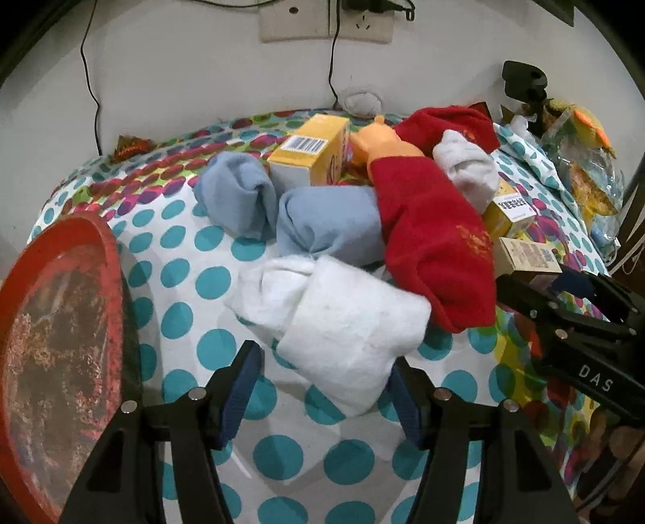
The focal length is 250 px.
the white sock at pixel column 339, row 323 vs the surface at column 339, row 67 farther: the surface at column 339, row 67
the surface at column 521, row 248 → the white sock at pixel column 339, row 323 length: 14.4 centimeters
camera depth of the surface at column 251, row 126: 26.9 centimeters
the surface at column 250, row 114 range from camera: 28.5 centimeters
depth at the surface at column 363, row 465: 9.4 centimeters
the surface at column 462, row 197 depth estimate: 11.8 centimeters
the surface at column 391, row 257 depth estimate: 11.4 centimeters
